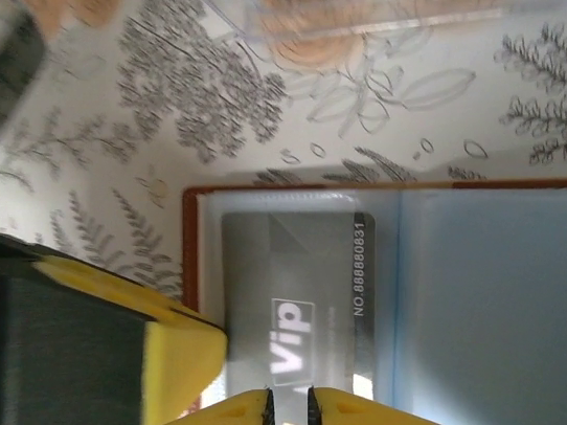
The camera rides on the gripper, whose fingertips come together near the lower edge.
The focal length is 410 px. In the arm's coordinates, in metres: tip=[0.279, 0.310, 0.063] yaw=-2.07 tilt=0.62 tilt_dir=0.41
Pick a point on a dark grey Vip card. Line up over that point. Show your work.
Dark grey Vip card: pixel (291, 285)
Where the gripper would land: (348, 358)
Offset right in the picture ≈ -0.020 m
Offset up in the picture ≈ 0.021 m
Picture right, in the arm's axes = (cos(yaw), sin(yaw)) = (cos(-2.07), sin(-2.07)) = (-0.479, -0.878)
Picture up, in the arm's axes = (-sin(yaw), cos(yaw)) = (0.878, -0.479)
Move = offset right × picture right + offset up × picture up = -0.020 × (-0.479, -0.878) + 0.021 × (0.878, -0.479) = (0.028, 0.008) m
Goal = tip + move = (0.279, 0.310) + (0.028, 0.008) = (0.307, 0.318) m
Length of the move = √(0.028² + 0.008²) = 0.029 m
Already lined up (within 0.02 m)? 0.029 ≥ 0.02, so no
